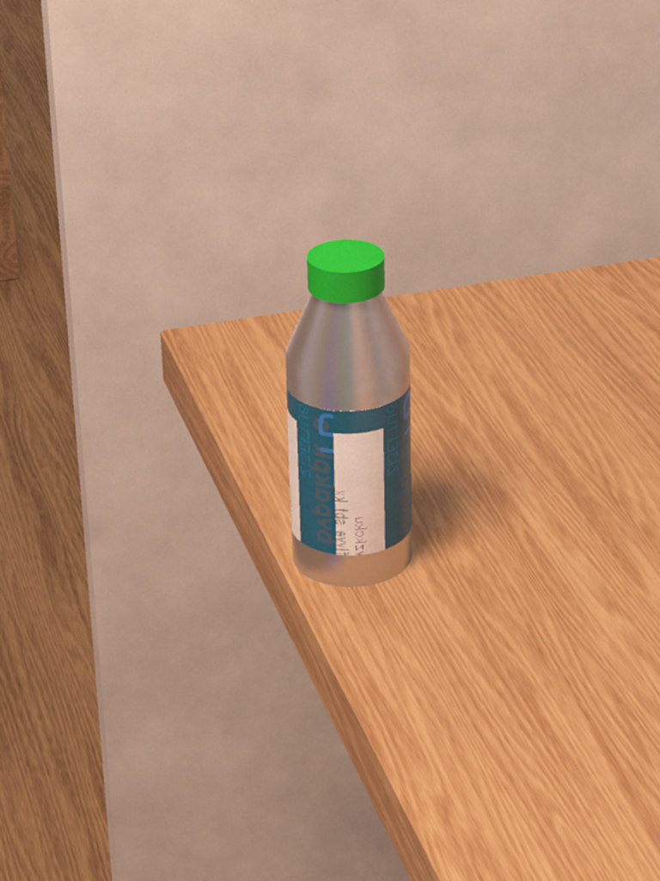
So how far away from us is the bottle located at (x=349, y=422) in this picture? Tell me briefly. Close to 101 centimetres.
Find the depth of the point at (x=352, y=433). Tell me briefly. 101 centimetres, roughly.
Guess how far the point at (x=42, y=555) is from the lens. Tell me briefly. 277 centimetres, roughly.
